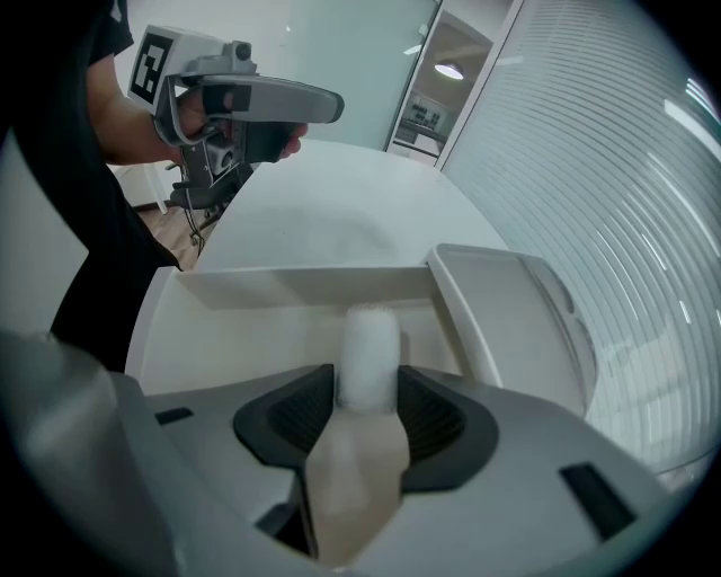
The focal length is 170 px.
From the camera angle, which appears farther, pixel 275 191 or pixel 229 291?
pixel 275 191

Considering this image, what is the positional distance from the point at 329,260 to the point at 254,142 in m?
0.142

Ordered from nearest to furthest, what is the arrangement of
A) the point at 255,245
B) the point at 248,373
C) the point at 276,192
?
the point at 248,373 → the point at 255,245 → the point at 276,192

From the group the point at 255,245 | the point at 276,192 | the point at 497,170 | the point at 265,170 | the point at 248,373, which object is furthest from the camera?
the point at 497,170

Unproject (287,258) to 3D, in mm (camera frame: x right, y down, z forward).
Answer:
(-83, -27, 174)

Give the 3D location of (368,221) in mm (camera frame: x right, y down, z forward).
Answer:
(7, -93, 246)

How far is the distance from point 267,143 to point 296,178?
0.181m

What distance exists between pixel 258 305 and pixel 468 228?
0.398 m

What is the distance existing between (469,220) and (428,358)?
0.358m

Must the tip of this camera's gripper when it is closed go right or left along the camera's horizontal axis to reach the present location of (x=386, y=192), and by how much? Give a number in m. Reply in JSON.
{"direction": "right", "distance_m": 0.054}

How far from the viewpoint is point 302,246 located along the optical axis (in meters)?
0.189

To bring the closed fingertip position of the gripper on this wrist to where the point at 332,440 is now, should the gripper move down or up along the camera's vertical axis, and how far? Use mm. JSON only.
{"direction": "down", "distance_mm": 56}

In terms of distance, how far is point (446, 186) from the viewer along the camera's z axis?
0.468 meters

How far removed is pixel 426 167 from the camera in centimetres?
55.8

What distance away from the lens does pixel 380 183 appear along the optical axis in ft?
1.129

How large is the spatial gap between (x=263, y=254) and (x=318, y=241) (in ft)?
0.214

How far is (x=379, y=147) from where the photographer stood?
117.8cm

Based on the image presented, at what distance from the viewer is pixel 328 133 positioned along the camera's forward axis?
40.95 inches

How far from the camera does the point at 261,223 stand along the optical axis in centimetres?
19.4

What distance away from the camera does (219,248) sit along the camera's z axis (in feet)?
0.518

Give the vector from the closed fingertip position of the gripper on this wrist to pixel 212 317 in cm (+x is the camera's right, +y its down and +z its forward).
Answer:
(-12.6, -2.3, 1.2)

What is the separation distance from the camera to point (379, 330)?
0.340 ft

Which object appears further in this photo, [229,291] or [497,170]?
[497,170]

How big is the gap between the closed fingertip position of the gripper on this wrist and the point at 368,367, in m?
0.014

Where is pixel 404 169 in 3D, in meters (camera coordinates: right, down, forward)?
(0.126, -0.352, 0.462)

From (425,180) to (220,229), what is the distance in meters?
0.503

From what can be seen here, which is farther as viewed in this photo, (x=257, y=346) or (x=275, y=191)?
(x=275, y=191)
